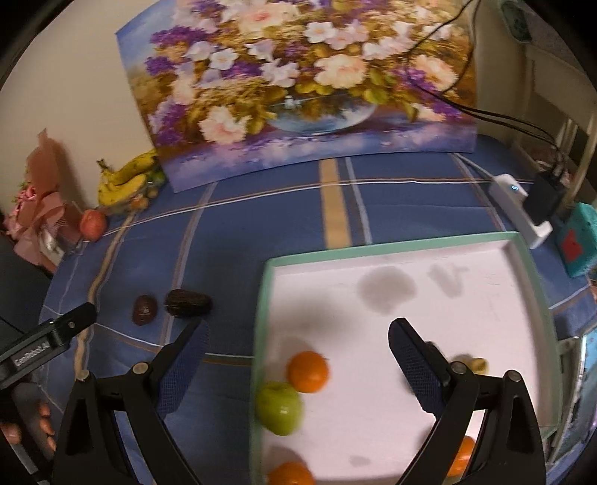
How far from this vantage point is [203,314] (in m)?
0.237

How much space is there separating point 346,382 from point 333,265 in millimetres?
113

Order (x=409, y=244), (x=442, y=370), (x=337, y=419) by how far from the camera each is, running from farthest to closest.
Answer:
(x=409, y=244)
(x=337, y=419)
(x=442, y=370)

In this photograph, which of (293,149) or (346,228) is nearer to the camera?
(346,228)

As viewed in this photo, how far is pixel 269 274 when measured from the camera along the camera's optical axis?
218 millimetres

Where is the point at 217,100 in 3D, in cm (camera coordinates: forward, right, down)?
(28.0, -12.3, -24.0)

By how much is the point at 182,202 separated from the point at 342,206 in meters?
0.283

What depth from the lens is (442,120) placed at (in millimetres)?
267

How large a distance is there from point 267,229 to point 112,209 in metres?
0.401

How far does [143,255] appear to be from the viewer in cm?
31.8

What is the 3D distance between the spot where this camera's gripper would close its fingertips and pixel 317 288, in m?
0.098

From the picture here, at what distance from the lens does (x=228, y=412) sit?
0.174 metres

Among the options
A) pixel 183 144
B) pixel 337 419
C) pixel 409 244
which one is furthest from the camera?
pixel 183 144

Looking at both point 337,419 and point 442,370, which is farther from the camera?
point 337,419

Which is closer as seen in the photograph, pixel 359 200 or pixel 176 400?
pixel 176 400

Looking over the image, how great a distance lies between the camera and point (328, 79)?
25.3 centimetres

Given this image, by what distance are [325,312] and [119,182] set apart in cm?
51.1

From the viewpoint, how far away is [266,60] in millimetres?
236

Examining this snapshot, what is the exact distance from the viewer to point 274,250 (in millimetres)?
261

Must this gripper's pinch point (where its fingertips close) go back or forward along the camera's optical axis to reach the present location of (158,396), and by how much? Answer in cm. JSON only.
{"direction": "back", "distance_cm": 7.3}

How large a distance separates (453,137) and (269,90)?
307mm

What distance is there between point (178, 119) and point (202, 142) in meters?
0.063

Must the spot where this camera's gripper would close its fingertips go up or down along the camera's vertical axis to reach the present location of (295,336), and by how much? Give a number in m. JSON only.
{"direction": "down", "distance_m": 0.038}

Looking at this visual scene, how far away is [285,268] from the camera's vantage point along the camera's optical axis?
23.0 centimetres

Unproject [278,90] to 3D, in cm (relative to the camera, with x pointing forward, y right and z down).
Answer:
(27.0, -2.7, -24.1)

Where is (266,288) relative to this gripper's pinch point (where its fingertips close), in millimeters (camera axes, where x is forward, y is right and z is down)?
(81, -29, -7)

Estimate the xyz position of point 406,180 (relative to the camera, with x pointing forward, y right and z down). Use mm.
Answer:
(283, 153, -105)
